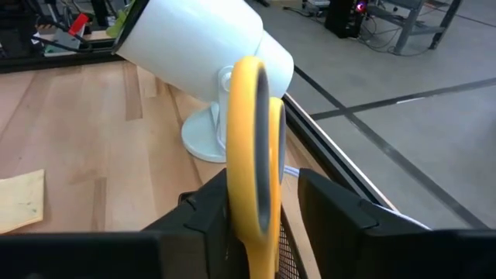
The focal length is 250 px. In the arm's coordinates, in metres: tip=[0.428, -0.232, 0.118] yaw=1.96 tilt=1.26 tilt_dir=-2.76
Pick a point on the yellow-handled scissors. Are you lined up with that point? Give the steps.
Yellow-handled scissors: at (256, 111)
Going straight down, the gripper lands at: (271, 179)
Gap right in the picture ≈ -0.009 m
Gap up in the picture ≈ -0.005 m (as if seen from straight overhead; perspective puts the point's pixel above the landing spot)
Picture right, in the arm's axes = (cos(yaw), sin(yaw)) = (cos(1.96), sin(1.96)) = (-0.379, 0.925)
Picture up, in the arm's axes = (-sin(yaw), cos(yaw)) = (-0.925, -0.379)
Move = gap right · picture right + gap up · picture up = -0.009 · (-0.379, 0.925) + (-0.005) · (-0.925, -0.379) = (0.008, -0.006) m
Goal = tip + move = (0.428, -0.232) + (0.008, -0.006) = (0.436, -0.238) m
Length of the move = √(0.008² + (-0.006)²) = 0.010 m
Lined up (within 0.02 m)? 0.010 < 0.02, so yes
